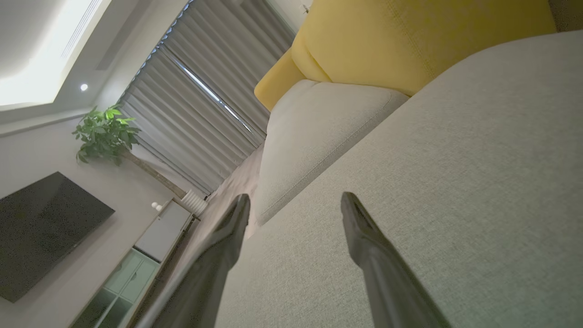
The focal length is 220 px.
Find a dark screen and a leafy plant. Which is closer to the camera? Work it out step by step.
Dark screen: at (41, 227), depth ≈ 188.1 cm
Leafy plant: at (105, 131), depth ≈ 271.5 cm
Comparison: 188.1 < 271.5
Closer to the camera: dark screen
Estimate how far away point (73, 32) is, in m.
2.21
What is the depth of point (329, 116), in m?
0.71
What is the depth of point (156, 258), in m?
2.24
